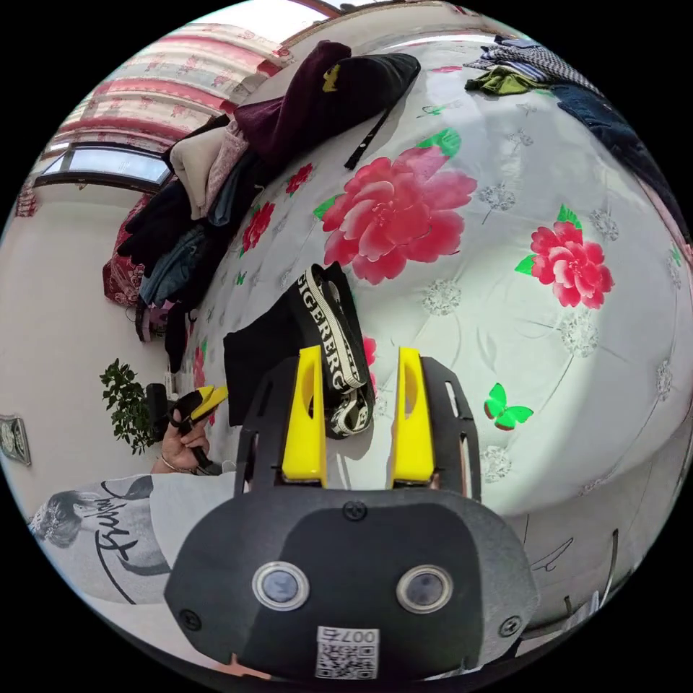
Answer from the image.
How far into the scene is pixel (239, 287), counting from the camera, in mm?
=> 407
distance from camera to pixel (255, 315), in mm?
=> 339
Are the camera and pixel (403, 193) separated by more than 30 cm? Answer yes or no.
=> no
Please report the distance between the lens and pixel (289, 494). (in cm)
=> 5
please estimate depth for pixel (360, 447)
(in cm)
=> 19
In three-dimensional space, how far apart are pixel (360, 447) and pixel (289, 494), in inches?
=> 6
